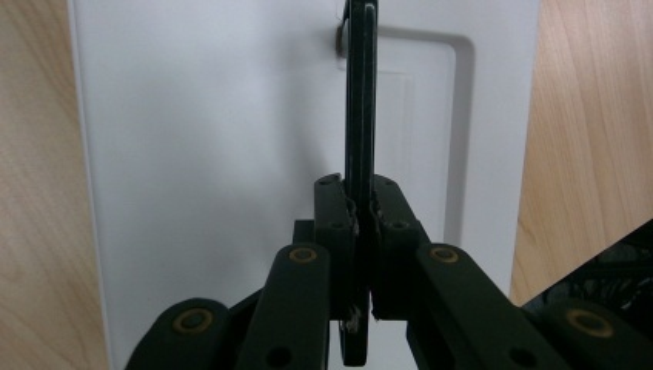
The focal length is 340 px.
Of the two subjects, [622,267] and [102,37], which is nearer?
[102,37]

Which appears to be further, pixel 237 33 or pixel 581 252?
pixel 581 252

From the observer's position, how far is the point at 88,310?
0.137 meters

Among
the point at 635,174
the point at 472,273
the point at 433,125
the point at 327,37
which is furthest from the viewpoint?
the point at 635,174

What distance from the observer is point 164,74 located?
0.429 ft

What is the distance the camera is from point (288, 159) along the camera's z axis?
0.492 feet

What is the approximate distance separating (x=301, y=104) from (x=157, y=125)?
59mm

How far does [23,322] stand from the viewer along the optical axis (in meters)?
0.131

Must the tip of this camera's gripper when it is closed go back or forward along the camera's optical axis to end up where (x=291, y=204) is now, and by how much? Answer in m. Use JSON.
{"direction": "forward", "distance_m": 0.041}

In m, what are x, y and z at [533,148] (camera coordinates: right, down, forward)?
(0.117, -0.020, 0.187)

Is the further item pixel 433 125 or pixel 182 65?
pixel 433 125

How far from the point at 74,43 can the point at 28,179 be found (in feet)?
0.174

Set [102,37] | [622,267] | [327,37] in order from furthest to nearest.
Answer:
1. [622,267]
2. [327,37]
3. [102,37]

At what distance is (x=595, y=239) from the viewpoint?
21.3cm

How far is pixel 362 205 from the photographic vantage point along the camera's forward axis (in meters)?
0.092

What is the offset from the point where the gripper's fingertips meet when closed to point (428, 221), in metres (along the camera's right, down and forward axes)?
(0.045, 0.013, 0.063)

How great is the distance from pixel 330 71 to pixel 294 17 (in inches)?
1.04

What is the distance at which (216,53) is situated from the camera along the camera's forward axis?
0.135 meters

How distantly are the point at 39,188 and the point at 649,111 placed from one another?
0.323 metres

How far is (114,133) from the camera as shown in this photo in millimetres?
129

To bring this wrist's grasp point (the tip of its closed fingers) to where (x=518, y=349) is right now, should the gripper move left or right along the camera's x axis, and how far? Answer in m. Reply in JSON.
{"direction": "right", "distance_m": 0.019}

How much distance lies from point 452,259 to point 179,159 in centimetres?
11.2

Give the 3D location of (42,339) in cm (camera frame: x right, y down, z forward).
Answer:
(-11.4, 6.2, 13.4)

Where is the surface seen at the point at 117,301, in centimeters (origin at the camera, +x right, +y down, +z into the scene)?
(-8.7, 4.9, 13.9)

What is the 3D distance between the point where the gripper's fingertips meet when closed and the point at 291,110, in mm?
57

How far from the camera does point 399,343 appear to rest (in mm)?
184
